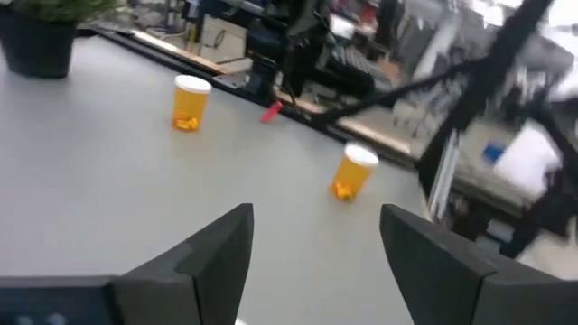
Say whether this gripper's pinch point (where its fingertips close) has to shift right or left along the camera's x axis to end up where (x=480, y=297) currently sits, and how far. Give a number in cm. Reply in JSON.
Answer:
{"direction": "right", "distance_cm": 2.7}

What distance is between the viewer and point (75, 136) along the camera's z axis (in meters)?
0.310

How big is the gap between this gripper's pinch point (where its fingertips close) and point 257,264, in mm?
163

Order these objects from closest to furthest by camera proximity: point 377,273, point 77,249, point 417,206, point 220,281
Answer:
point 220,281, point 77,249, point 377,273, point 417,206

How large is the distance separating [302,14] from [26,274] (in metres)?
0.489

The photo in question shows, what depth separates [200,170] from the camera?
0.338 meters

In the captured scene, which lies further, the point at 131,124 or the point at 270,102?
the point at 270,102

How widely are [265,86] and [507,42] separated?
0.392 metres

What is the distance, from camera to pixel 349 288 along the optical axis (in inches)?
10.51

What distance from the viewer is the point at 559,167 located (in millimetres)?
520

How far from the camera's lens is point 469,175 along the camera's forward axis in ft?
1.814

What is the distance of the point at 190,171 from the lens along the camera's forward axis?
12.92 inches

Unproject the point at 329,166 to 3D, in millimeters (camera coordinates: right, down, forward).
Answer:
(59, 2, 458)

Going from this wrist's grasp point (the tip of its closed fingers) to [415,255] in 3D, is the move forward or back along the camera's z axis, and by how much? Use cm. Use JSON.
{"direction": "back", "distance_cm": 2.8}

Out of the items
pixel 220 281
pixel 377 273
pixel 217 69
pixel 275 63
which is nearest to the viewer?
pixel 220 281

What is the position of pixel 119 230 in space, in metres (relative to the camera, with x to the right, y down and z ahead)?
(-0.138, 0.053, 0.233)

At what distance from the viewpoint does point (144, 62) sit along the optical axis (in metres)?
0.557

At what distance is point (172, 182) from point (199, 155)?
0.066 metres

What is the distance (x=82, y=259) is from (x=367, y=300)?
0.751ft

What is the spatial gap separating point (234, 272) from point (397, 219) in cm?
5.2

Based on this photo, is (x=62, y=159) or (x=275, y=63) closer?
(x=62, y=159)

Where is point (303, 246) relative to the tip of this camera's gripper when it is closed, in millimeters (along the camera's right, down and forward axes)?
(2, 62, 183)

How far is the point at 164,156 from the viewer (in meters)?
0.336

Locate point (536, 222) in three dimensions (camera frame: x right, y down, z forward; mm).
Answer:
(438, 103, 519)

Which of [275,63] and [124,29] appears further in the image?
[124,29]

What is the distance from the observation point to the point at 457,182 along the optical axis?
0.540 meters

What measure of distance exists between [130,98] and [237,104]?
17.8cm
